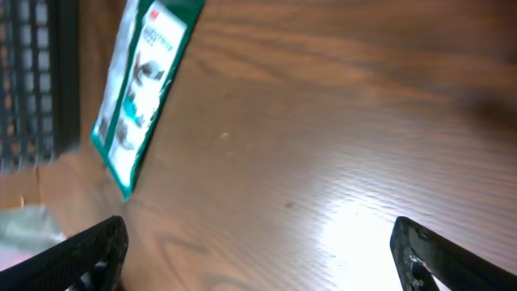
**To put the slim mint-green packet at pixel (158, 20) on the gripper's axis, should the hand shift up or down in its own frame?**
Up

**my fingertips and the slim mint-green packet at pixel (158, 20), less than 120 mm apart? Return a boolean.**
False

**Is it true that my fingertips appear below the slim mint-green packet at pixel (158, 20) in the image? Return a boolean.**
True

